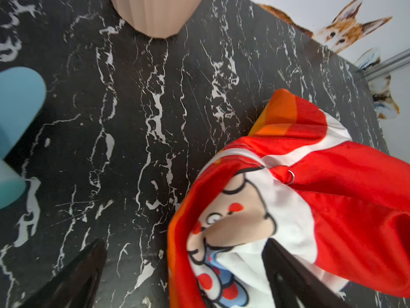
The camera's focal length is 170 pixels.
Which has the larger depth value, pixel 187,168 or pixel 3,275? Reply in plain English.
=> My answer is pixel 187,168.
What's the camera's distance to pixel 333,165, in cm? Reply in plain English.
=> I'd estimate 20.2 cm.
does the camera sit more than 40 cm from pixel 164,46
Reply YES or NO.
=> NO
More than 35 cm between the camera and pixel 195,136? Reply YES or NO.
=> NO
